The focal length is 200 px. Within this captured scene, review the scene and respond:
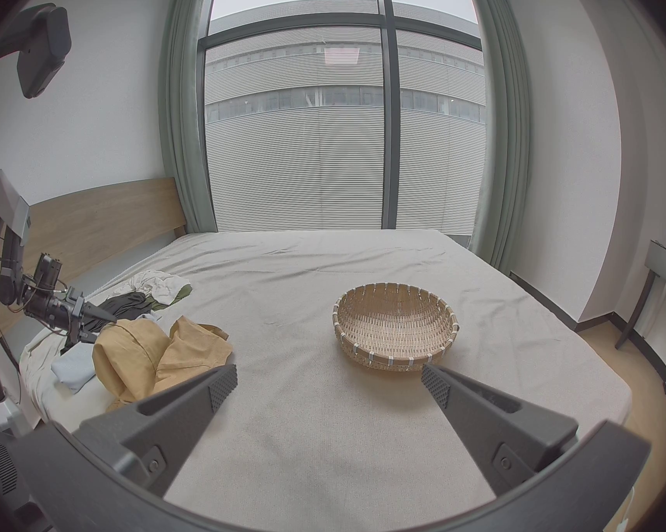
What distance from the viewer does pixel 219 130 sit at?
1.220m

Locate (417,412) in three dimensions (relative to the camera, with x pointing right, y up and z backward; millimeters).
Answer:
(140, -242, -273)

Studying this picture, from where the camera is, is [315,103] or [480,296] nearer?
[480,296]

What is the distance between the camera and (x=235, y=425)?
25.7cm

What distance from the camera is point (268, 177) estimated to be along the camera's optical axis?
53.72 inches

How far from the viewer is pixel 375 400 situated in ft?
0.996

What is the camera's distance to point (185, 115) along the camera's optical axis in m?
0.998

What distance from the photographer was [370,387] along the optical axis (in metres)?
0.327

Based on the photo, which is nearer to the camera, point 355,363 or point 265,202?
point 355,363

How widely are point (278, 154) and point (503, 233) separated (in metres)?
1.736

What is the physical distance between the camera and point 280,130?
1.236 meters

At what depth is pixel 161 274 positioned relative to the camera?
0.657 metres

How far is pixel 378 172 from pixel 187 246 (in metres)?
1.395

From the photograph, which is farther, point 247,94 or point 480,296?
point 247,94

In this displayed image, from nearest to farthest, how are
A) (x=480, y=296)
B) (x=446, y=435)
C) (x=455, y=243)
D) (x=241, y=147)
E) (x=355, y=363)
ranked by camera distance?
1. (x=446, y=435)
2. (x=355, y=363)
3. (x=480, y=296)
4. (x=455, y=243)
5. (x=241, y=147)

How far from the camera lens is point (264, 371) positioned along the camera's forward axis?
365mm

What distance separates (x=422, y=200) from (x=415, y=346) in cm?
118.4

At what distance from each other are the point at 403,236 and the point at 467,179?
0.679 metres

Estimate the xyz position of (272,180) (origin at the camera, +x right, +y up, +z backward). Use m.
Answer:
(-0.441, 0.626, -1.374)

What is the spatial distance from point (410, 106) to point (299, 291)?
135.2cm

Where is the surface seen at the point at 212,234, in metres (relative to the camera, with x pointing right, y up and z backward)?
(-0.901, 0.235, -1.350)

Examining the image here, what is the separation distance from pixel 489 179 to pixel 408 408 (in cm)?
151.2

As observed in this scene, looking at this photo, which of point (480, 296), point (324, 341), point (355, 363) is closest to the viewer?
point (355, 363)
